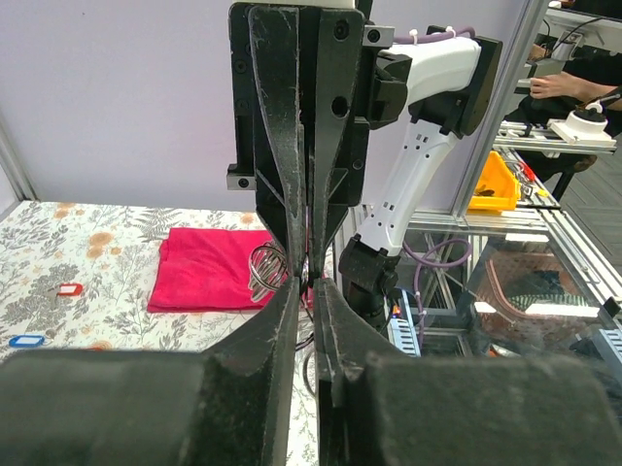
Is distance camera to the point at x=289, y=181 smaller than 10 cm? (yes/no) no
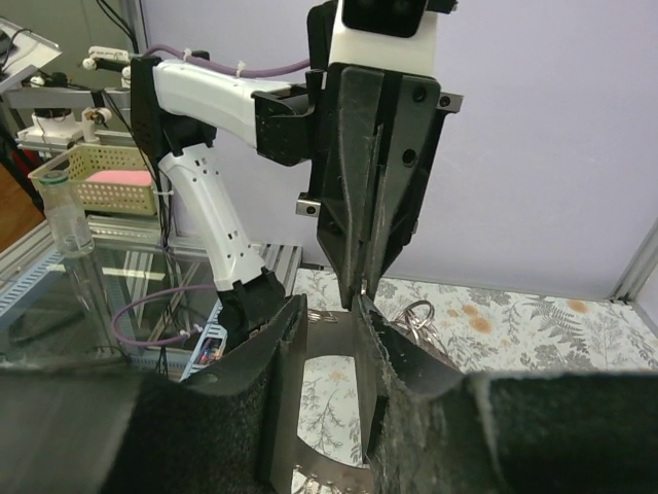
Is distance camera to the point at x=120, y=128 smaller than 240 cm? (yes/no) yes
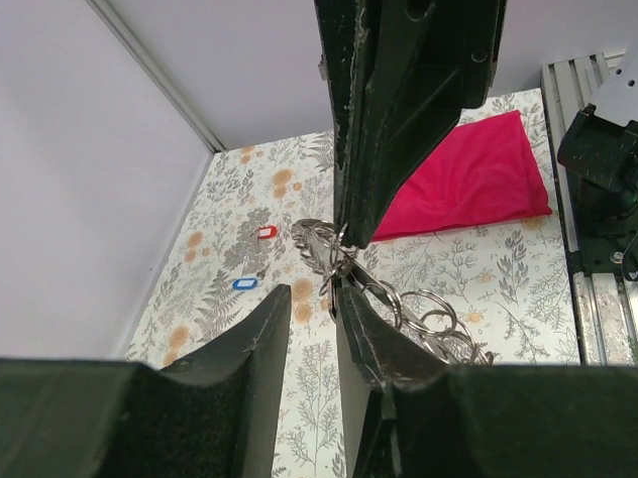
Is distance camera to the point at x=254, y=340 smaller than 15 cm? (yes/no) yes
